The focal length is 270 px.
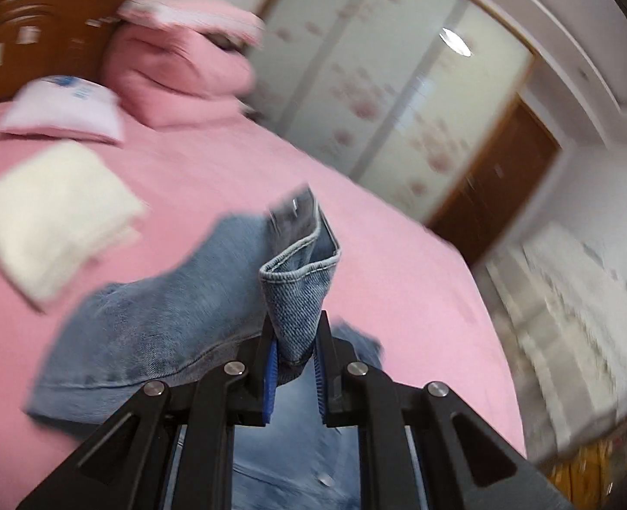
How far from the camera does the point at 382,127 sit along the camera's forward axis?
2.088 m

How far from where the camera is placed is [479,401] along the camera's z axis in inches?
20.89

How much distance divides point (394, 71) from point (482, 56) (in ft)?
2.944

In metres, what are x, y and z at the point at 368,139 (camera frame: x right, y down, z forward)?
(0.491, -1.009, 2.164)

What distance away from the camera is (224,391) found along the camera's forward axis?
0.210ft

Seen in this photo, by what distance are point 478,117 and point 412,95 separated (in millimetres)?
646

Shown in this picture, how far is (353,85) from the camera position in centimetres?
195.2

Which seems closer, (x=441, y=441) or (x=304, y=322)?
(x=441, y=441)

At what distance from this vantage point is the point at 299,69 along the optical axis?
1.957 m

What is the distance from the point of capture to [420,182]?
2.259 metres

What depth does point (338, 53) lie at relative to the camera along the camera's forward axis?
182.7 cm

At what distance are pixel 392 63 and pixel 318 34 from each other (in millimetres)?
703

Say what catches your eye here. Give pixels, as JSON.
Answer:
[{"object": "pink bed", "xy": [412, 283]}]

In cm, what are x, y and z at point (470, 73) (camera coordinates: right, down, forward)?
(140.4, -157.9, 163.3)

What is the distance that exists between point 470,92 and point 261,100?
6.339 feet

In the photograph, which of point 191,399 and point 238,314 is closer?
point 191,399

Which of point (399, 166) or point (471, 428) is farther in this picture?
point (399, 166)

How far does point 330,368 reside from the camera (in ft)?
0.264
